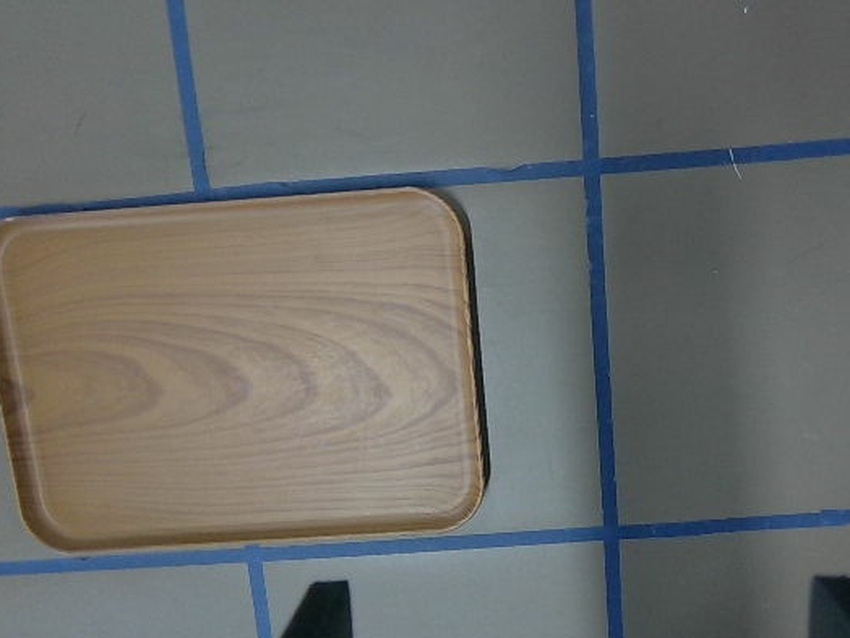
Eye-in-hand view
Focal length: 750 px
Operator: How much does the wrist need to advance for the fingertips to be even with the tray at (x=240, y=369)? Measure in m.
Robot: 0.328 meters
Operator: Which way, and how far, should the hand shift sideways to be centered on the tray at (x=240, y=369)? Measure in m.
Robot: 0.192 meters to the left
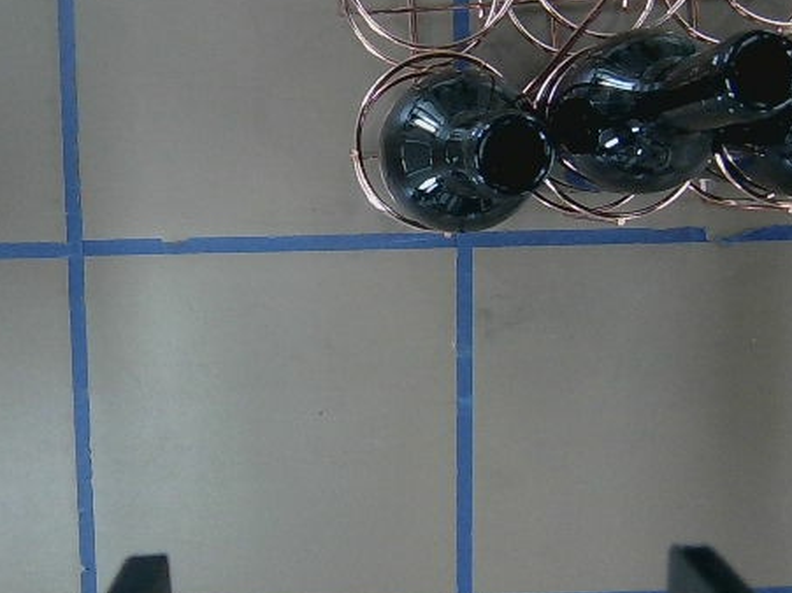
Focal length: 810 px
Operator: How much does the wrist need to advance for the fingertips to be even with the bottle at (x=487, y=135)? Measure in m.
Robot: 0.103 meters
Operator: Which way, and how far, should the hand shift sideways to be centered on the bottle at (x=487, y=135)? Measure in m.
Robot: 0.030 meters to the right
